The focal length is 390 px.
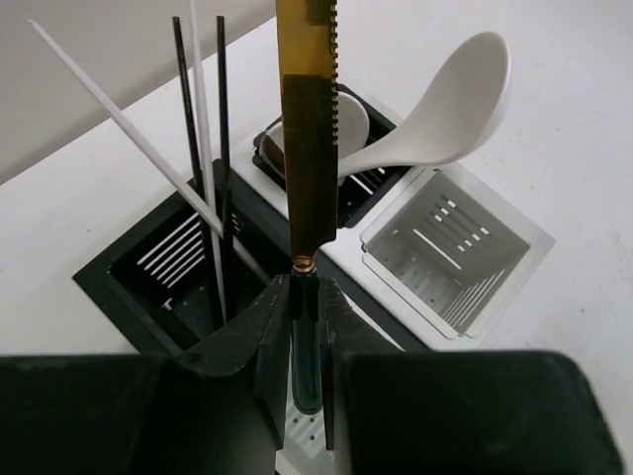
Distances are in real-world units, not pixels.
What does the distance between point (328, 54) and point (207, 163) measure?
0.441 ft

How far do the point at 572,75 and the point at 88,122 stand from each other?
547mm

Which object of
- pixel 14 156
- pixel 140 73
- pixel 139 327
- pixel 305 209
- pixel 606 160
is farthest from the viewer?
pixel 606 160

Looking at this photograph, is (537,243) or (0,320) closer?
(537,243)

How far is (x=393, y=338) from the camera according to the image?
8.22 inches

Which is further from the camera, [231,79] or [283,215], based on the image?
[231,79]

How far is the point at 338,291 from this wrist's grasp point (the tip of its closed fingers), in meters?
0.028

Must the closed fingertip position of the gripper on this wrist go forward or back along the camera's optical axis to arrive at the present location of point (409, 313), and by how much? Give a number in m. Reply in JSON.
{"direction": "forward", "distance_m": 0.066}

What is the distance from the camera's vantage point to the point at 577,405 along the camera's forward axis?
1.21 inches

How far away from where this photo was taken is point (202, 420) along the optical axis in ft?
0.161

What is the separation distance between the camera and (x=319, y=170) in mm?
116

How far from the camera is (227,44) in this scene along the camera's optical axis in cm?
43.8

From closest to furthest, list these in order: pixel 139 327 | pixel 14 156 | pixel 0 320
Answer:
pixel 139 327 < pixel 0 320 < pixel 14 156

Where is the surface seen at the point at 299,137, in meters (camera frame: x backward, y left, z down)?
(-0.111, 0.006, -0.031)

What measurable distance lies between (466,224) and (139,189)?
291mm

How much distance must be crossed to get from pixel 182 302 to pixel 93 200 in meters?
0.141

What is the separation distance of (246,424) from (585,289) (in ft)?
1.338

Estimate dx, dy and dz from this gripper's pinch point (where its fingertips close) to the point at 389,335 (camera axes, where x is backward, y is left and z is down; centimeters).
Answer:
(-5.9, -4.4, 3.4)

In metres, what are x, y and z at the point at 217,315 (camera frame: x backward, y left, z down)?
(-0.270, 0.071, 0.050)

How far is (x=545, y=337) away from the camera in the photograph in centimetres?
34.9

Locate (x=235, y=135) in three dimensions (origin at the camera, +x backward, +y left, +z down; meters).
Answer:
(-0.393, 0.085, -0.110)

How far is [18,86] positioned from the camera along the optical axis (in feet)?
1.021

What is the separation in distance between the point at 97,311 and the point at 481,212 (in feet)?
1.020

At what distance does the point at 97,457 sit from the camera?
0.029 metres

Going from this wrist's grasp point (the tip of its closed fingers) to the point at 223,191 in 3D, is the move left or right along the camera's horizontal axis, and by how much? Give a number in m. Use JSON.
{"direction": "left", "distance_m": 0.050}

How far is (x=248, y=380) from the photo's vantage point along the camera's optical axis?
62mm

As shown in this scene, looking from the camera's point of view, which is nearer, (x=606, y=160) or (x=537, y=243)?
(x=537, y=243)
